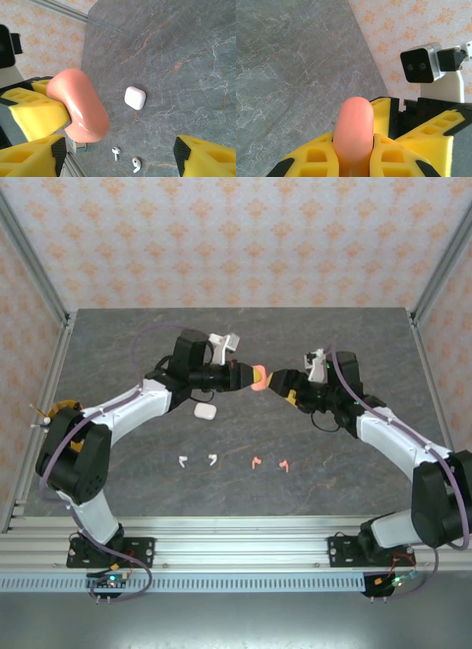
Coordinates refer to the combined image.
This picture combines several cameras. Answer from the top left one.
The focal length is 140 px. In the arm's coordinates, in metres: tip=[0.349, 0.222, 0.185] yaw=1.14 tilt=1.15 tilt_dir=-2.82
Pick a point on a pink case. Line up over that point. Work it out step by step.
Pink case: pixel (79, 107)
Where the gripper would land: (229, 134)
Error right in the image ≈ -0.014 m
Error up in the image ≈ 0.022 m
Image right, in the arm's axes = (cos(yaw), sin(yaw)) = (cos(1.14), sin(1.14)) = (0.418, 0.909)
Image up, in the arm's axes = (-sin(yaw), cos(yaw)) = (-0.909, 0.418)
Move = error right · image right + error up · image up = -0.014 · (0.418, 0.909) + 0.022 · (-0.909, 0.418) = (-0.026, -0.004) m
Goal = tip + move = (0.349, 0.222) + (-0.026, -0.004) = (0.323, 0.218) m
Distance to move = √((-0.026)² + (-0.004)²) = 0.026 m
Lined up already (within 0.02 m)? 0.026 ≥ 0.02, so no
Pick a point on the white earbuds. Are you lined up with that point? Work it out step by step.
White earbuds: pixel (116, 152)
Where the gripper would land: (229, 134)
Error right in the image ≈ -0.251 m
Error up in the image ≈ -0.049 m
Image right, in the arm's axes = (cos(yaw), sin(yaw)) = (cos(1.14), sin(1.14)) = (0.418, 0.909)
Image up, in the arm's axes = (-sin(yaw), cos(yaw)) = (-0.909, 0.418)
Move = error right · image right + error up · image up = -0.251 · (0.418, 0.909) + (-0.049) · (-0.909, 0.418) = (-0.060, -0.249) m
Goal = tip + move = (0.349, 0.222) + (-0.060, -0.249) = (0.289, -0.027) m
Distance to move = √((-0.060)² + (-0.249)²) = 0.256 m
Lined up (within 0.02 m)? 0.256 ≥ 0.02, so no
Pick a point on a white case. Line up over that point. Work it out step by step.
White case: pixel (135, 97)
Where the gripper would land: (229, 134)
Error right in the image ≈ -0.156 m
Error up in the image ≈ 0.072 m
Image right, in the arm's axes = (cos(yaw), sin(yaw)) = (cos(1.14), sin(1.14)) = (0.418, 0.909)
Image up, in the arm's axes = (-sin(yaw), cos(yaw)) = (-0.909, 0.418)
Move = error right · image right + error up · image up = -0.156 · (0.418, 0.909) + 0.072 · (-0.909, 0.418) = (-0.131, -0.112) m
Goal = tip + move = (0.349, 0.222) + (-0.131, -0.112) = (0.218, 0.110) m
Distance to move = √((-0.131)² + (-0.112)²) = 0.172 m
Lined up already (within 0.02 m)? 0.172 ≥ 0.02, so no
